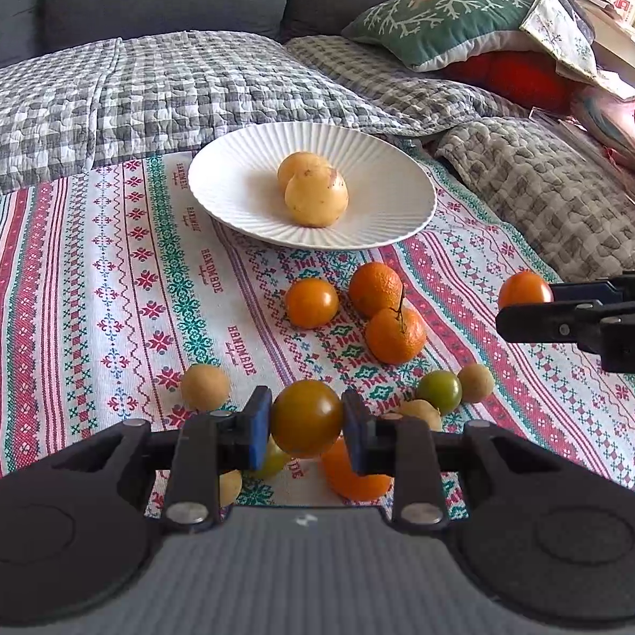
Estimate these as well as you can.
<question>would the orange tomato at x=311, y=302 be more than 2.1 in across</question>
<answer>no</answer>
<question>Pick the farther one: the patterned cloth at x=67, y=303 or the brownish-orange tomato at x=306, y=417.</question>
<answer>the patterned cloth</answer>
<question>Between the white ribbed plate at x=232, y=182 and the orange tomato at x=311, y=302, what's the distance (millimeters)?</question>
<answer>approximately 150 mm</answer>
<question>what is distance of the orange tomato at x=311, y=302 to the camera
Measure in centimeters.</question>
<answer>approximately 25.5 cm</answer>
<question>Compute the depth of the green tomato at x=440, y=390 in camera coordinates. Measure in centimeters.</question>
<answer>approximately 22.1 cm</answer>
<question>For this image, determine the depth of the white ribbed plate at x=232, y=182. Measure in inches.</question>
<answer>approximately 13.2 in</answer>
